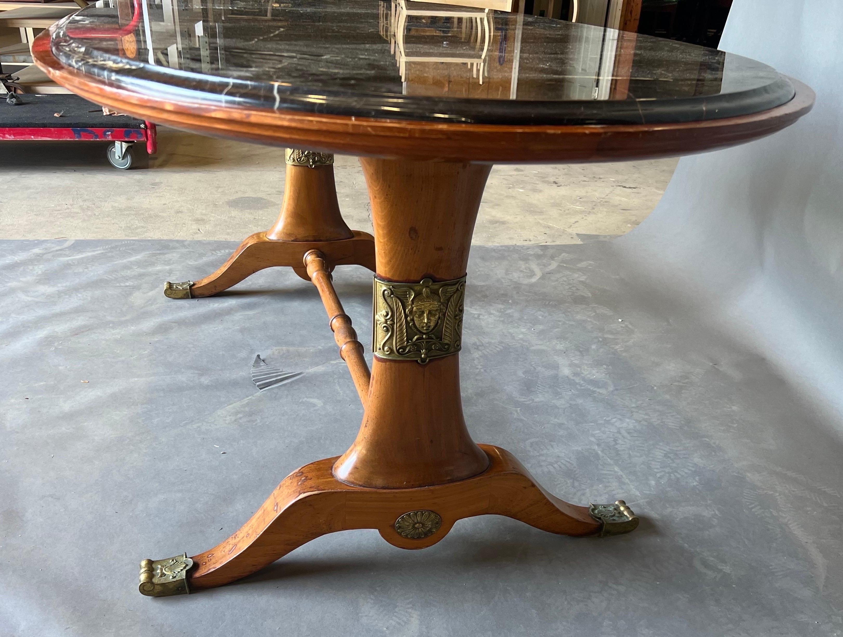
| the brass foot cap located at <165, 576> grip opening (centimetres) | 5 |
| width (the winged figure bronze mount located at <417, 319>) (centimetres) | 13 |
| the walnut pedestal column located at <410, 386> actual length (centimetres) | 46 |
